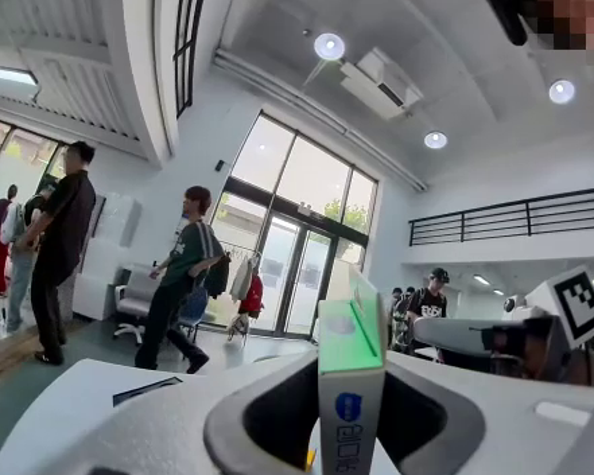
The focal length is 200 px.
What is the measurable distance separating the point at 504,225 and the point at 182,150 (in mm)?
6385

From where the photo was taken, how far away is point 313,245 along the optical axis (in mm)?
4519

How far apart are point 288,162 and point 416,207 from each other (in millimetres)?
3861

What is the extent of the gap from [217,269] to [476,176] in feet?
19.563

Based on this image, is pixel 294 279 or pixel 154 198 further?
pixel 294 279

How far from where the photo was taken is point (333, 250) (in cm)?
470.6

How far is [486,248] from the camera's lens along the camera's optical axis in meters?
3.130

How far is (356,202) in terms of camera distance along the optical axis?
16.964 ft

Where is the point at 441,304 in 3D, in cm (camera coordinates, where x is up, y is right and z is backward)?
(-80.2, 168.8, -194.6)

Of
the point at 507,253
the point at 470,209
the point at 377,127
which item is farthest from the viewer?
the point at 377,127

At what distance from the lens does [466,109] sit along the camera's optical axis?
3.304m

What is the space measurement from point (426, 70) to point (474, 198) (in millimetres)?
3114

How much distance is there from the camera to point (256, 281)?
338.9 cm

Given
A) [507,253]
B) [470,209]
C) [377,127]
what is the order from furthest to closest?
[377,127]
[470,209]
[507,253]

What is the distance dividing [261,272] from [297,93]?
3.737 metres

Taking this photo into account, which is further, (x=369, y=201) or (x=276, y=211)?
(x=369, y=201)

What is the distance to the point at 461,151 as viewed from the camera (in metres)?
4.196

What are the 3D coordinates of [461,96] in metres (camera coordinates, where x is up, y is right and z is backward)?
(3.289, 3.451, -3.108)

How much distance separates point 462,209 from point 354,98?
3.815 metres

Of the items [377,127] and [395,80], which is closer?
[395,80]

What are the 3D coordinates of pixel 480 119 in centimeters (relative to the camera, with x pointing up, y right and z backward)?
(300.2, 419.7, -328.9)

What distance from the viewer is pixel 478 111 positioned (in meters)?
3.148

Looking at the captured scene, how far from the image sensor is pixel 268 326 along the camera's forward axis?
3.918 metres
